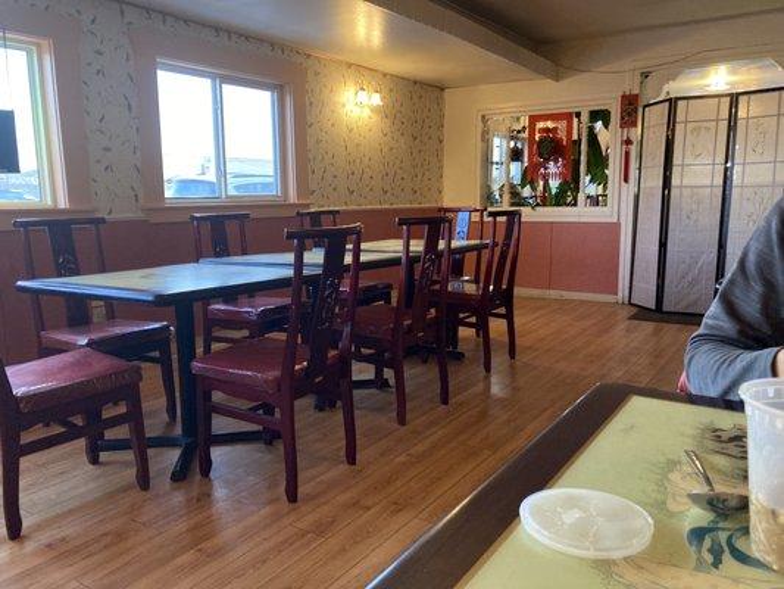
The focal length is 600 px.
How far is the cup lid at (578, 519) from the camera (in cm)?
58.3
